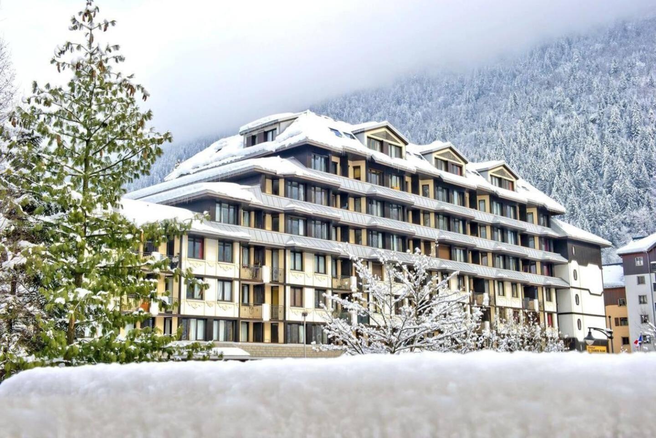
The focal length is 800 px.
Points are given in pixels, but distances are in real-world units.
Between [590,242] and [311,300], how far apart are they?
1398 inches

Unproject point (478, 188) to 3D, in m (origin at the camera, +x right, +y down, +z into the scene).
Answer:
(12.37, -2.49, 65.62)

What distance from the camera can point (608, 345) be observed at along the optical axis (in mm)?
76688

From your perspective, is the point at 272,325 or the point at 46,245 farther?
the point at 272,325

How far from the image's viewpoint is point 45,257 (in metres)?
13.2

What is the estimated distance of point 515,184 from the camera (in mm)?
72188

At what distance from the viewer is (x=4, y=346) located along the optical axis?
1463cm

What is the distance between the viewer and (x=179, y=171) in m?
60.5

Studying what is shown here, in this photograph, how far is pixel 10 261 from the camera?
57.2ft

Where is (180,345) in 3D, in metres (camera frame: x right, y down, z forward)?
(-2.51, 2.14, 13.54)

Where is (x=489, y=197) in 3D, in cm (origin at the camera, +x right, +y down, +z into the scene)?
(1382, -185, 6819)

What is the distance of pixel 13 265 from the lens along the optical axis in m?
16.4

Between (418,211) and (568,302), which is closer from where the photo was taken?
(418,211)

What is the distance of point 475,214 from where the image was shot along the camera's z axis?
65.2 meters

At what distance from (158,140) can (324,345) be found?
16.7 metres

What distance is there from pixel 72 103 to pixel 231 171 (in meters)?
36.4

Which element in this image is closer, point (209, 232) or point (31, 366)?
point (31, 366)

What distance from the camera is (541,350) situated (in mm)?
64125

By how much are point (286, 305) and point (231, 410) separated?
4663cm

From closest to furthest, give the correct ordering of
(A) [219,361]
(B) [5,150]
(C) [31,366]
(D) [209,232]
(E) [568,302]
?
(A) [219,361], (C) [31,366], (B) [5,150], (D) [209,232], (E) [568,302]

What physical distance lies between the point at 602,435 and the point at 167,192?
49513 mm

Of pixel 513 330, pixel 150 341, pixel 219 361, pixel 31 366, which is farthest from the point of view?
pixel 513 330

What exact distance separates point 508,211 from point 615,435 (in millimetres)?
69955
